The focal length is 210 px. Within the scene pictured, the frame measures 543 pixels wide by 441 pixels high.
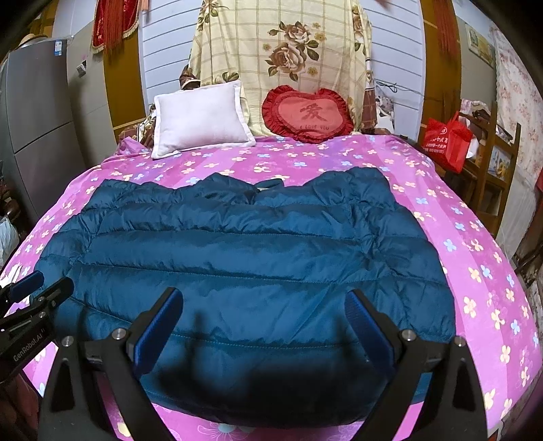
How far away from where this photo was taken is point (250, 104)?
880 millimetres

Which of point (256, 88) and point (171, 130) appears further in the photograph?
point (256, 88)

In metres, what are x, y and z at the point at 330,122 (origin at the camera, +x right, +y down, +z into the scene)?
(0.327, -0.518, 0.854)

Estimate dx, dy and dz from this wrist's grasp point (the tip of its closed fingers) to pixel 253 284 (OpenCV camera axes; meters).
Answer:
(-0.008, 0.004, 0.028)

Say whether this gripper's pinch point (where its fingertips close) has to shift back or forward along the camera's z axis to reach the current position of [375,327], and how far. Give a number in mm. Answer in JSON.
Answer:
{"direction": "back", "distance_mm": 56}

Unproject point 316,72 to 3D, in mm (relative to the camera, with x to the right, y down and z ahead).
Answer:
(272, -801, 792)

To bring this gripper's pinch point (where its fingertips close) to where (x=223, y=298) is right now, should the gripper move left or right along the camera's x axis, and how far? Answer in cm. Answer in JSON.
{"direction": "left", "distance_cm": 3.0}

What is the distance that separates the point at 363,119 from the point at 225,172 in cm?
76.0

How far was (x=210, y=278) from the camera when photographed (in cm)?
15.9

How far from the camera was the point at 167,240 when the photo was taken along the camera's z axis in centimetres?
18.7

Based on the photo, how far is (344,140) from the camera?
2.597 ft

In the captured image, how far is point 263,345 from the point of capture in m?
0.127

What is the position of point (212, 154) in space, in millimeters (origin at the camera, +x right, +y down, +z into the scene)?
(-171, -266, 671)

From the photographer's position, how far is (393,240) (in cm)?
18.5

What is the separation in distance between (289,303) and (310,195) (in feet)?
0.473

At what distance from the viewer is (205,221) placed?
20.1 cm

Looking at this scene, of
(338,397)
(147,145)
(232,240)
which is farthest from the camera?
(147,145)

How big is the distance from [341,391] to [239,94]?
3.450ft

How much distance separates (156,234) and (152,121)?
0.961m

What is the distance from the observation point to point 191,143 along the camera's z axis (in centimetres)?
72.6

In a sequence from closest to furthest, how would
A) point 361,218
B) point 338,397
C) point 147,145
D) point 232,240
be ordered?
point 338,397 → point 232,240 → point 361,218 → point 147,145

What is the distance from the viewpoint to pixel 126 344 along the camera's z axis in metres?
0.060

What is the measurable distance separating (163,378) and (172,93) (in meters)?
1.062

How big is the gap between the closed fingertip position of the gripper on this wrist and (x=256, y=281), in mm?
31

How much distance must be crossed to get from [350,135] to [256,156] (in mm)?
536

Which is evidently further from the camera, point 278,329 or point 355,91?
point 355,91
